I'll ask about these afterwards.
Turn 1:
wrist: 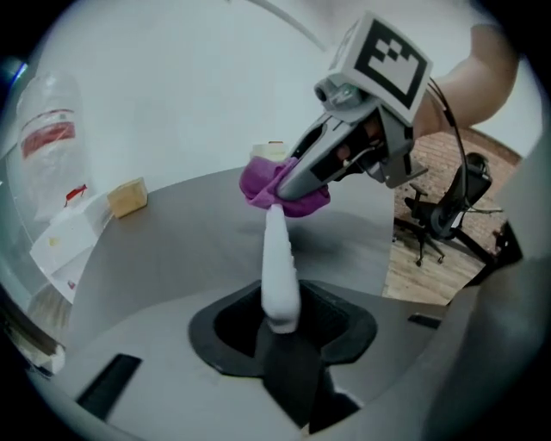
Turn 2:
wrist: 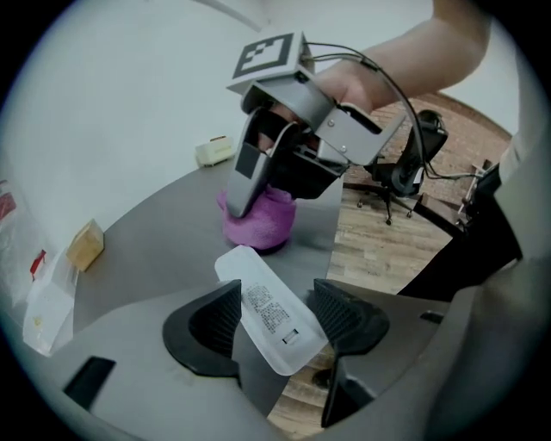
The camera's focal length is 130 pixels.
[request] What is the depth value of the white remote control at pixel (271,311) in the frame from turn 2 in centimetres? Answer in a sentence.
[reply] The white remote control at pixel (271,311) in the frame from turn 2 is at a depth of 9.9 cm.
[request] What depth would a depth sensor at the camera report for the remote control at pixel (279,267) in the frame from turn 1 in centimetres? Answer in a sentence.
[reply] The estimated depth of the remote control at pixel (279,267) in the frame from turn 1 from the camera is 9.1 cm.
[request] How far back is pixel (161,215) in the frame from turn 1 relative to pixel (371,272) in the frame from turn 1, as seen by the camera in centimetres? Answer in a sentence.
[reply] The camera's distance to pixel (161,215) in the frame from turn 1 is greater than its distance to pixel (371,272) in the frame from turn 1 by 13.4 cm.
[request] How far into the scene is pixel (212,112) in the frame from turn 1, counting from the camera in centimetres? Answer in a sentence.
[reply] From the lens, pixel (212,112) in the frame from turn 1 is about 52.0 cm away.
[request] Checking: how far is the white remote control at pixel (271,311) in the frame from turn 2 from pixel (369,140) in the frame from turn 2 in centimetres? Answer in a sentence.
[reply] The real-world distance between the white remote control at pixel (271,311) in the frame from turn 2 and pixel (369,140) in the frame from turn 2 is approximately 17.2 cm.
